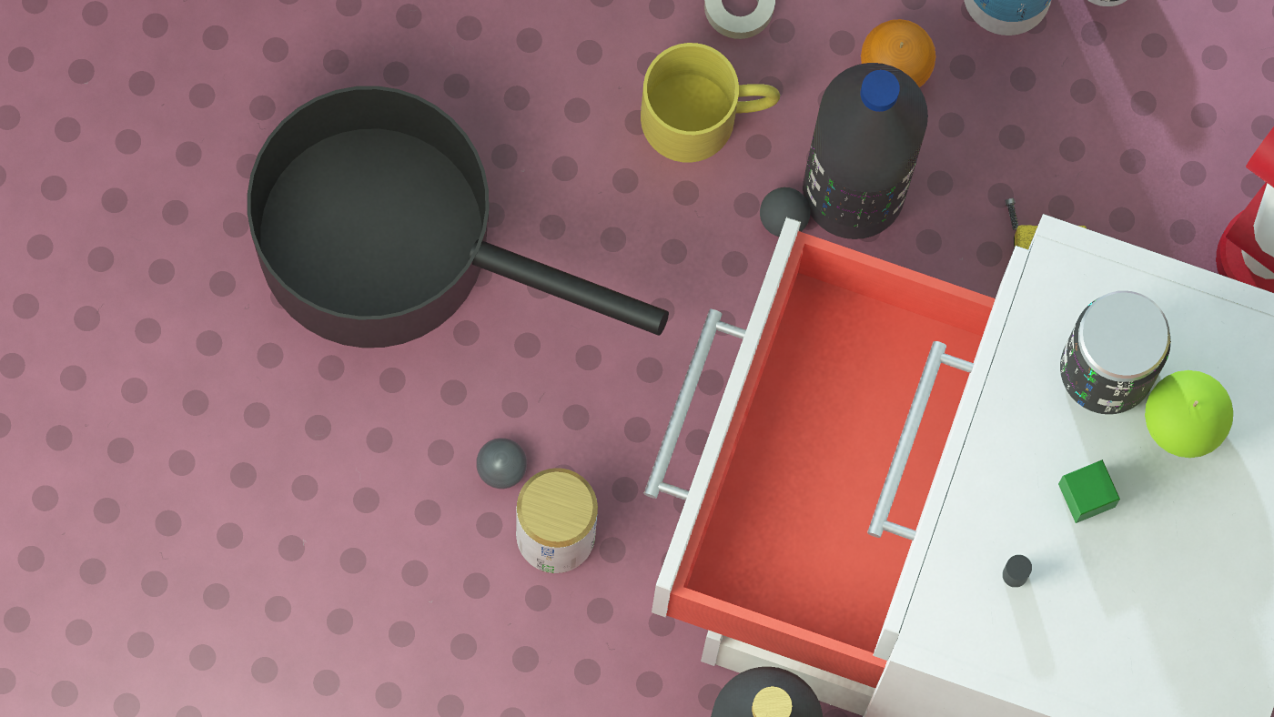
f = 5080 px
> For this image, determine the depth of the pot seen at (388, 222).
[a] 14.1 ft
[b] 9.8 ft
a
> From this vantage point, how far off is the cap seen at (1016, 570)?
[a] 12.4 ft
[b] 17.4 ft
a
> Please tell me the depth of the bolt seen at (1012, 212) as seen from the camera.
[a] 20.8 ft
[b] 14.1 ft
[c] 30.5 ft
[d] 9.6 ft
b
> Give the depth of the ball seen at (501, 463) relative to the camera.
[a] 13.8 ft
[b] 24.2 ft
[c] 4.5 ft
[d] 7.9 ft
a
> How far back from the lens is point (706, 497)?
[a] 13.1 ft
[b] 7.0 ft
a
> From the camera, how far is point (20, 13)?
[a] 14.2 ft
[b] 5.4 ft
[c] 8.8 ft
a
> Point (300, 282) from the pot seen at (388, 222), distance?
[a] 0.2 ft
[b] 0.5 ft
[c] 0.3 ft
c
